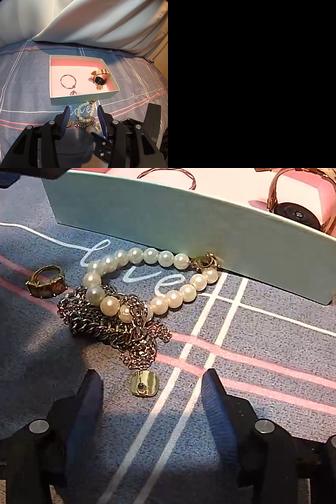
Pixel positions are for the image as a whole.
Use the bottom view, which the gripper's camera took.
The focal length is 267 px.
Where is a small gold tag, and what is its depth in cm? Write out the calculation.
Position in the image: (143, 383)
Endpoints: (130, 382), (158, 384)
Size in the image = sqrt((158 - 130)^2 + (384 - 382)^2) = 28 px
Actual size ≈ 1.4 cm
Distance from the camera = focal length * actual size / size in the image = 267 * 1.4 / 28 = 13.3 cm
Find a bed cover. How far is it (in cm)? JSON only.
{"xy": [309, 352], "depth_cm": 12.2}
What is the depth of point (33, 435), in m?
0.069
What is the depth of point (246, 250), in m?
0.137
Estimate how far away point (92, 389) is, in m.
0.102
